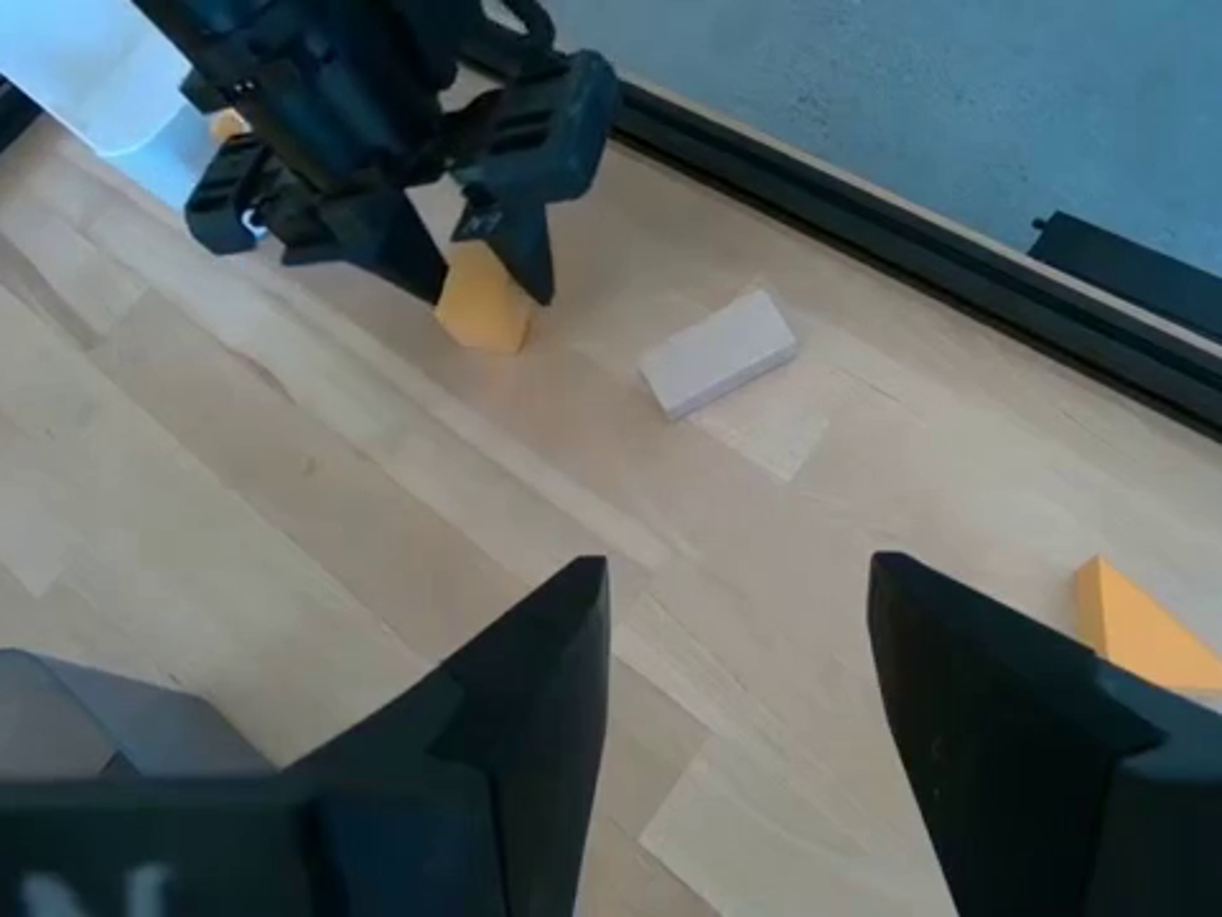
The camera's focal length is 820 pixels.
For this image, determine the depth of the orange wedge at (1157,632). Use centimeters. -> 27.7 centimeters
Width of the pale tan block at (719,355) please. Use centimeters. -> 3.3 centimeters
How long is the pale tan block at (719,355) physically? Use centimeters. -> 6.3 centimeters
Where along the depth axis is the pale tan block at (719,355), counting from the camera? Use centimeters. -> 34.0 centimeters
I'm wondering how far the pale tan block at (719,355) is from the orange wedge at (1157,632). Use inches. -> 7.4 inches
